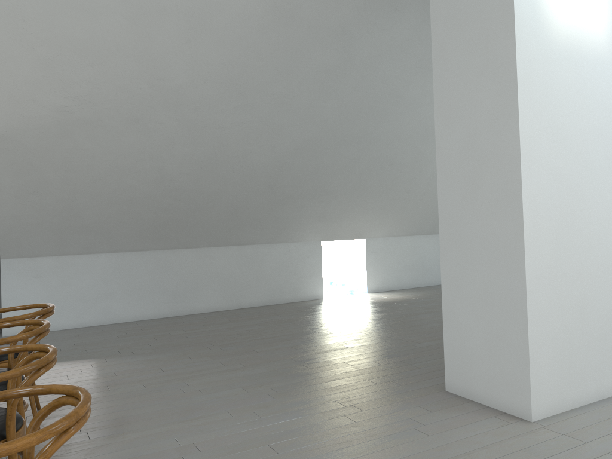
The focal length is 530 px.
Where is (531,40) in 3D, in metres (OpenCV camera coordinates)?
(1.36, -1.04, 3.19)

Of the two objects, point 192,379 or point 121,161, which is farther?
point 121,161

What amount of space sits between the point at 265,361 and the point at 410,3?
12.0 ft

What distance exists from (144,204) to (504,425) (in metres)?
4.63

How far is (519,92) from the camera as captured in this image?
3.12m

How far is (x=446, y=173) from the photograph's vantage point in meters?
3.64

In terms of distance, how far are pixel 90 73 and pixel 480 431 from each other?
4.12m

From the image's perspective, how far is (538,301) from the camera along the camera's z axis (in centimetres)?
314

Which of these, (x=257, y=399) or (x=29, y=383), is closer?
(x=29, y=383)

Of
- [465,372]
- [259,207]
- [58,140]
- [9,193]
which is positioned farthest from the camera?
[259,207]

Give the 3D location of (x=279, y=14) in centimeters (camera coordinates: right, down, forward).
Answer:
(-24, -179, 478)

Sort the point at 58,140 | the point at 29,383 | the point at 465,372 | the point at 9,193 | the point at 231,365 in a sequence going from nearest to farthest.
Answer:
the point at 29,383
the point at 465,372
the point at 231,365
the point at 58,140
the point at 9,193

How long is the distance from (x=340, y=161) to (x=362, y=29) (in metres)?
1.98

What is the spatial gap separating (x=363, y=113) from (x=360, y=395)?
3.55 m

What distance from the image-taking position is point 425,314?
21.9 ft

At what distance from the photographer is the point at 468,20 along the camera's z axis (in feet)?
11.3

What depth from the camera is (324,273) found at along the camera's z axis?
71.5ft

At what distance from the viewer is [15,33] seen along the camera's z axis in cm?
414

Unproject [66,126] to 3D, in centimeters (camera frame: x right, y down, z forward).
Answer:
(-226, -82, 500)

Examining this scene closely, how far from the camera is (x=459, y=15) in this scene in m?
3.50

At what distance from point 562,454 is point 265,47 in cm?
401

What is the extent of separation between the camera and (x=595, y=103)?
3.48 meters
